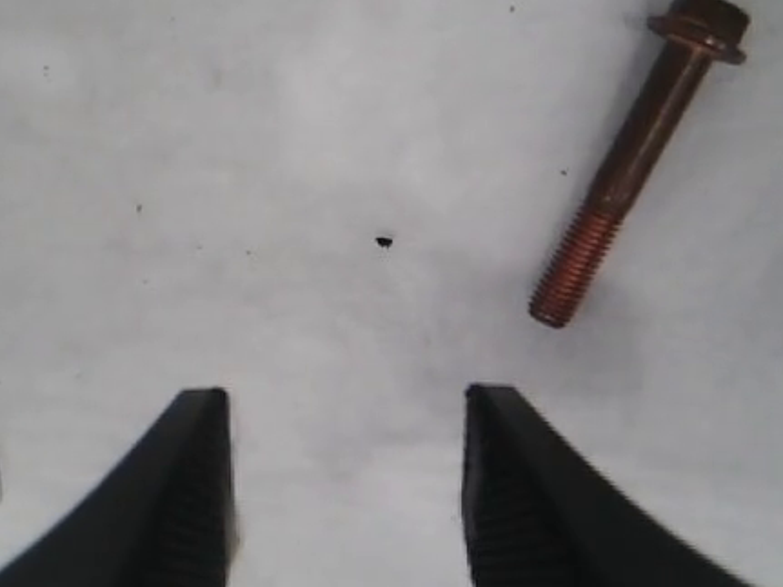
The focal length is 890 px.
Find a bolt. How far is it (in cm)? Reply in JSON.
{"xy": [638, 159], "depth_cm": 18.4}
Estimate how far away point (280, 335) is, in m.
0.217
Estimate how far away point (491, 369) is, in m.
0.206
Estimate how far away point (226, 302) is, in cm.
22.0
